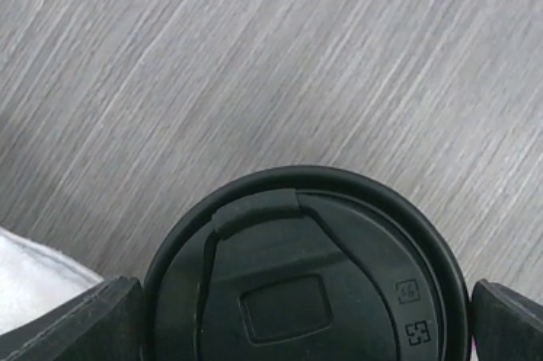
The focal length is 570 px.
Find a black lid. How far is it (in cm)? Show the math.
Pixel: (307, 351)
Endpoints: (149, 331), (468, 331)
Size in pixels = 468 − 149 = 319 px
Real size ≈ 8.0 cm
Depth = focal length × real size ÷ size in pixels = 570 × 8.0 ÷ 319 = 14.3 cm
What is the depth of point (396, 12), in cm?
24.9
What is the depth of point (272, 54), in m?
0.25
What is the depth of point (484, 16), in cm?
24.6
